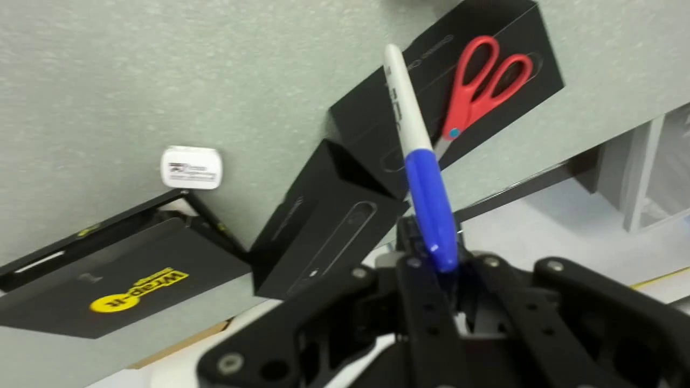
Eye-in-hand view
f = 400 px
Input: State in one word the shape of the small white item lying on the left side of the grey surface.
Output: Rectangular
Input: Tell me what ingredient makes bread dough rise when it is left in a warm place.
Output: yeast
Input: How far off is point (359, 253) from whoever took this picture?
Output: 0.490 m
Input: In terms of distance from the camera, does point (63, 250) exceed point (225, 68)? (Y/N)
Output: Y
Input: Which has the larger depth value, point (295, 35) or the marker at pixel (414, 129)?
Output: point (295, 35)
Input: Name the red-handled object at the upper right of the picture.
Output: a pair of scissors
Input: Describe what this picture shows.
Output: A black gripper holds a marker with a blue cap above a grey surface with black boxes, red-handled scissors and a small white tin or case on it.
